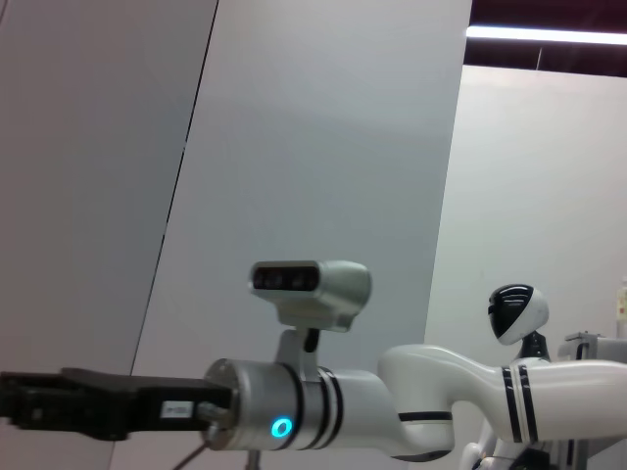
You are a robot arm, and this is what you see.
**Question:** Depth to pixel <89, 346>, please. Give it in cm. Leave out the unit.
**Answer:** 74.4

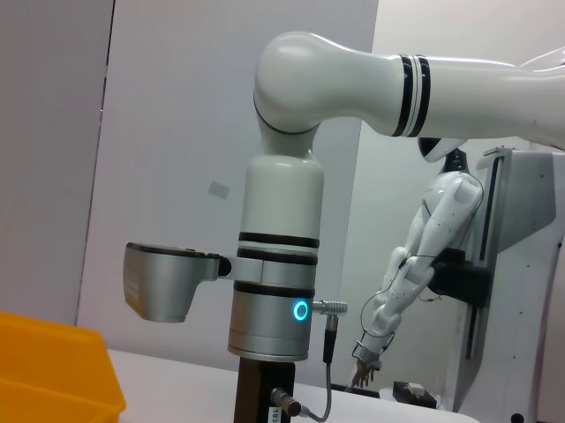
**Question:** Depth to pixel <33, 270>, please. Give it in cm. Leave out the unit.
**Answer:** 71.6

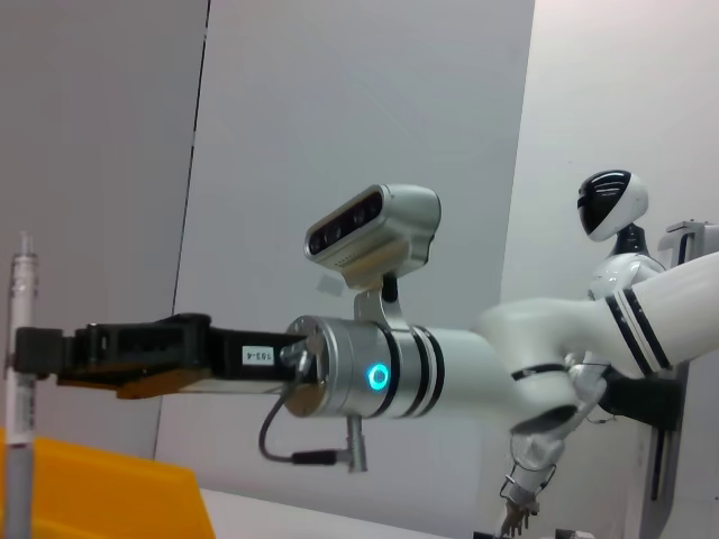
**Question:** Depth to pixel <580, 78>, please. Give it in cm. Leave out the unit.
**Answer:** 278.4

